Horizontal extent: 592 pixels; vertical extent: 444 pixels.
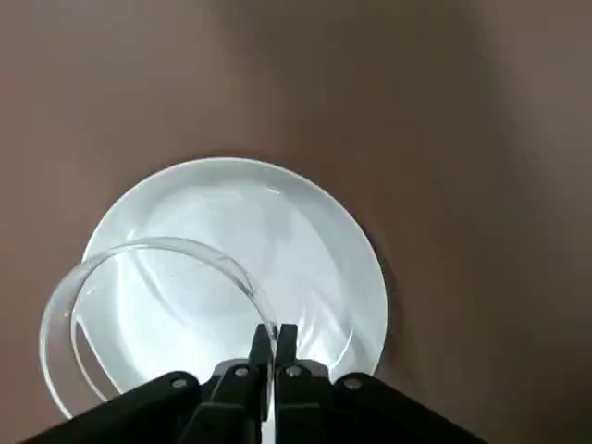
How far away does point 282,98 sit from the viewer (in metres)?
0.207

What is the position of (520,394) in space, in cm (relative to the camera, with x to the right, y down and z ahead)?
(14.5, 10.9, 23.1)

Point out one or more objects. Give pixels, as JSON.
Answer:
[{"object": "clear glass ring", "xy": [138, 306]}]

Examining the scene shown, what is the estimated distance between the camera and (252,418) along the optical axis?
110mm

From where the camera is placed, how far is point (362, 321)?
0.216 meters

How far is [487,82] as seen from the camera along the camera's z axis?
20.1 cm

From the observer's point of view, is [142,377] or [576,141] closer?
[576,141]

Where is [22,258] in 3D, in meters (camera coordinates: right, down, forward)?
(-0.177, 0.020, 0.229)

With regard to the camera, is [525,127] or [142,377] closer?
[525,127]

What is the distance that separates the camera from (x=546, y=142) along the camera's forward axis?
0.674 ft

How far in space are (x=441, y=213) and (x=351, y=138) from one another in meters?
0.070

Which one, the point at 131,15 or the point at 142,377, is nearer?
the point at 131,15

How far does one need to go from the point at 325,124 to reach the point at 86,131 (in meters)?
0.143

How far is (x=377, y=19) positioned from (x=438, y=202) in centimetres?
10.9

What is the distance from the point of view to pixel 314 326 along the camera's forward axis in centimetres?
22.0

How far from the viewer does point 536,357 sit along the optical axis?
227 mm

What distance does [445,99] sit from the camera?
20.4 cm

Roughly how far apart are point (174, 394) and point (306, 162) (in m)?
0.148
